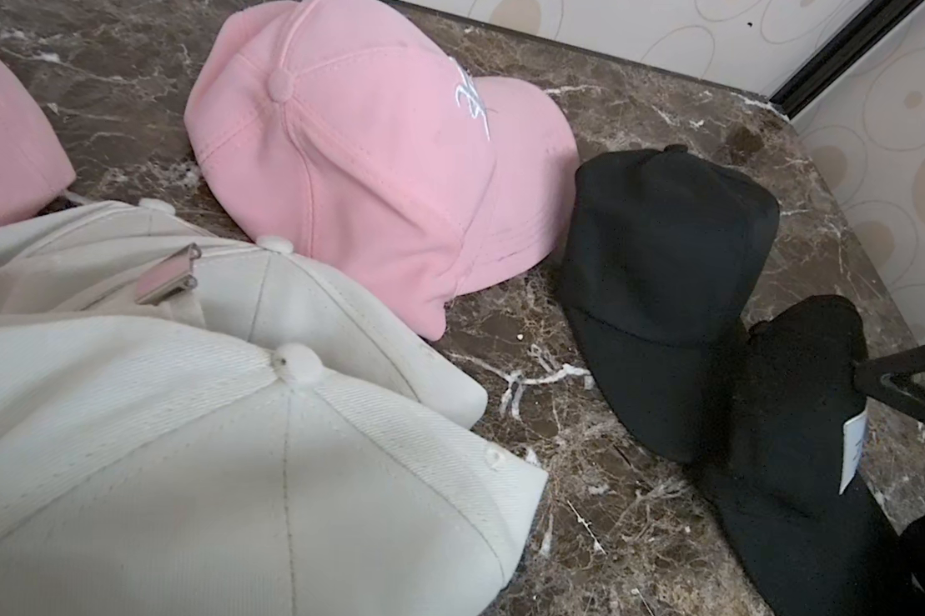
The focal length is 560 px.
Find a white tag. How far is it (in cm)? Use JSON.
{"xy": [853, 426], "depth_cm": 33.6}
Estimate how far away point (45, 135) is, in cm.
25.9
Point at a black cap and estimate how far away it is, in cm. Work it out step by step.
Location: (676, 224)
Edge pixels: (618, 417), (689, 153)
Size in pixels = √((689 − 618)² + (417 − 153)²) = 273 px
Real size ≈ 17.6 cm
Distance from the camera = focal length × real size / size in pixels = 560 × 17.6 / 273 = 36.1 cm
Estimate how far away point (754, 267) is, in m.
0.393
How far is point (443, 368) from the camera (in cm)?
22.9
